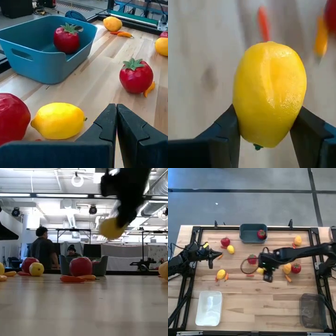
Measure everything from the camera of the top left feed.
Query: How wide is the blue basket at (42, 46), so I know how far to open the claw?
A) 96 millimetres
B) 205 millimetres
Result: B)
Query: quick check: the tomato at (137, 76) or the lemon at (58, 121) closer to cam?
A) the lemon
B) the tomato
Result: A)
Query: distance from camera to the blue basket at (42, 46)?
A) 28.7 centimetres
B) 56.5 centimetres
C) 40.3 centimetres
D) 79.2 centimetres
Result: C)
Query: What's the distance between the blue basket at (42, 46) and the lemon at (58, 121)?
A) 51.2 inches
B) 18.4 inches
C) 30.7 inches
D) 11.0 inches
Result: D)
